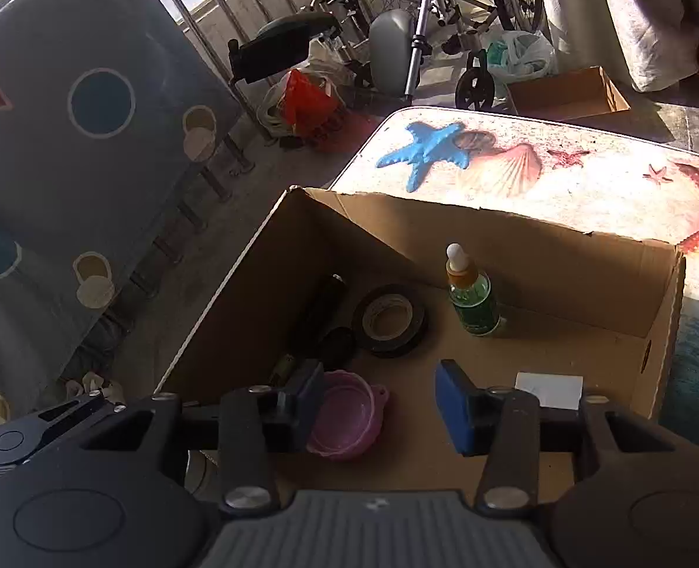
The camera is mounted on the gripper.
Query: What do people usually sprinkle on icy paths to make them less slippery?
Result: Salt or grit
Query: closest to cam between the green dropper bottle located at (471, 299) and the open cardboard box located at (575, 267)?
Result: The open cardboard box
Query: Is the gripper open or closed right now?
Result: The gripper is open, with a clear gap between its two fingers.
Query: Let me know how far beyond the patterned sheet located at (48, 143) the spot at (238, 231) sits along the viewing direction. Measure in cm.
Result: About 41.4 centimetres
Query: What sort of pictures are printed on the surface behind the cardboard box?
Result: It is printed with sea-themed pictures, including starfish and a seashell.
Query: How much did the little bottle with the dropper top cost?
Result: I can't tell what the bottle cost from a photo.
